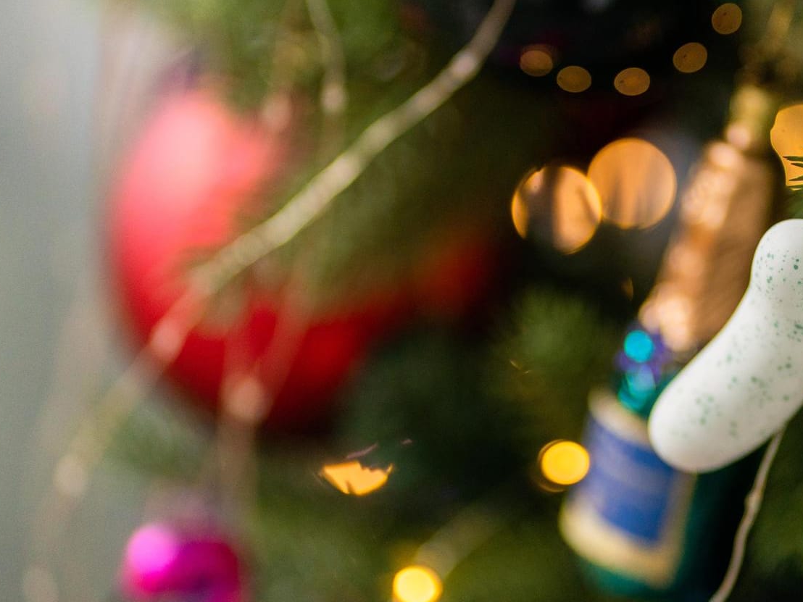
**What's the camera depth reading for the blue bottle label in cm? Return JSON.**
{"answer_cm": 26}

**Tell me the distance between the camera and the bottle-shaped ornament near (676, 316). (Unit: cm) Return JSON.**
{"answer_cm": 26}

**Find the distance between the bottle-shaped ornament near (676, 316) and the blurred red bauble near (264, 327). (Unit: cm) Return JSON.**
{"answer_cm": 12}

**At what distance from the camera does point (278, 150) appear in cm? Return JSON.**
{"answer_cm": 31}

**Calculate the distance from point (386, 424) to the blue bottle label near (627, 500). (Unit: cm) Return JSON.**
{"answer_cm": 10}

**What's the depth of the blurred red bauble near (264, 327) in this frame in cm? Return JSON.**
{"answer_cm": 32}

